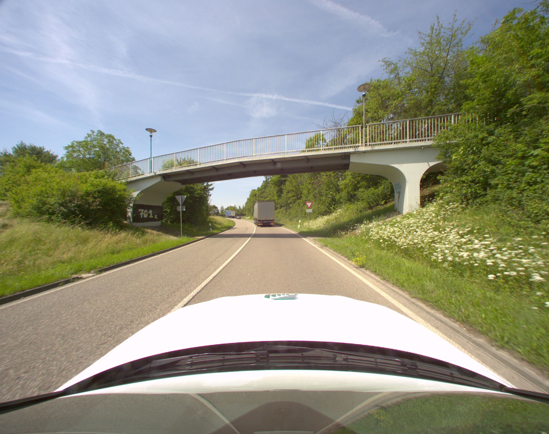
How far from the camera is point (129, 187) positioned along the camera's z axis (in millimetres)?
17256

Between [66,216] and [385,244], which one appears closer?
[385,244]

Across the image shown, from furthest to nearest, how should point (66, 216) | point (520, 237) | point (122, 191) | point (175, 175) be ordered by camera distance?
point (175, 175) > point (122, 191) > point (66, 216) > point (520, 237)

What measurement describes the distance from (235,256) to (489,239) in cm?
735

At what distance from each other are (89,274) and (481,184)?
12856mm

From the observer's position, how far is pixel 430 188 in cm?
1530

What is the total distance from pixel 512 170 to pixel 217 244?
12.5 meters

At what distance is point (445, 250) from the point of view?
498 centimetres

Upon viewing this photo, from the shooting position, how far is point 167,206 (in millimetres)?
22097

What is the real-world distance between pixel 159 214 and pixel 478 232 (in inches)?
870

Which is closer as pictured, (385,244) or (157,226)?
(385,244)

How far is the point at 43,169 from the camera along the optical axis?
15589mm

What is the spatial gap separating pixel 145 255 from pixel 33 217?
7.08 m

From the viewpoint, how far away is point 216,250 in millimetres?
9976

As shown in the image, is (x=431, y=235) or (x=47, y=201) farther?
(x=47, y=201)

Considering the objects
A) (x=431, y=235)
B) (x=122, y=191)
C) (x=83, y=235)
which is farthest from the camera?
(x=122, y=191)

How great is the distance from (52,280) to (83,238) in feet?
18.8

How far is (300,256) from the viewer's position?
7802mm

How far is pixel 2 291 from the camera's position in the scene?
13.1 feet

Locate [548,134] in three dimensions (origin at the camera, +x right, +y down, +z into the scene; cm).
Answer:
(634, -187, 482)

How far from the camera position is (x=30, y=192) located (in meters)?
11.0

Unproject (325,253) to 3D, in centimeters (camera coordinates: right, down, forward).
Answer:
(190, 151, 823)

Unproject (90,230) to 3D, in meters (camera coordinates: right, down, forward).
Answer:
(-9.97, 0.75, 10.90)
